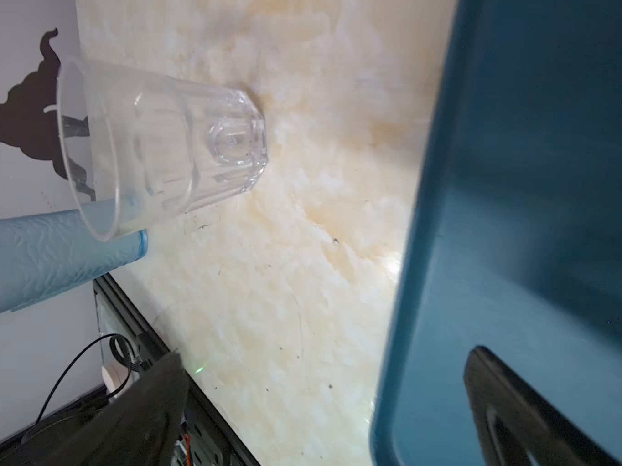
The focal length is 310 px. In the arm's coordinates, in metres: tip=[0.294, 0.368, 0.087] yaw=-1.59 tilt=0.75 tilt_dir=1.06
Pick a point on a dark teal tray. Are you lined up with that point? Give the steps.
Dark teal tray: pixel (611, 168)
Going straight down, the gripper lands at: (416, 296)
Error right in the image ≈ 0.062 m
Error up in the image ≈ 0.058 m
Image right, in the arm's axes = (cos(yaw), sin(yaw)) = (cos(-1.59), sin(-1.59)) = (-0.019, -1.000)
Image up, in the arm's axes = (-sin(yaw), cos(yaw)) = (1.000, -0.019)
Move = error right × image right + error up × image up = 0.062 × (-0.019, -1.000) + 0.058 × (1.000, -0.019) = (0.057, -0.063) m
New position = tip + move = (0.294, 0.368) + (0.057, -0.063) = (0.351, 0.305) m
Length of the move = √(0.057² + (-0.063)²) = 0.085 m
Lined up (within 0.02 m)? 0.085 ≥ 0.02, so no
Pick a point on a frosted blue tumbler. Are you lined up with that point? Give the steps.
Frosted blue tumbler: pixel (43, 258)
Going straight down, the gripper lands at: (416, 296)
Error right in the image ≈ -0.319 m
Error up in the image ≈ -0.031 m (measured parallel to the ground, though from here the point appears above the landing spot)
Image right, in the arm's axes = (cos(yaw), sin(yaw)) = (cos(-1.59), sin(-1.59)) = (-0.019, -1.000)
Image up, in the arm's axes = (-sin(yaw), cos(yaw)) = (1.000, -0.019)
Move = error right × image right + error up × image up = -0.319 × (-0.019, -1.000) + (-0.031) × (1.000, -0.019) = (-0.025, 0.320) m
New position = tip + move = (0.294, 0.368) + (-0.025, 0.320) = (0.269, 0.688) m
Length of the move = √((-0.025)² + 0.320²) = 0.321 m
Lined up (within 0.02 m)? 0.321 ≥ 0.02, so no
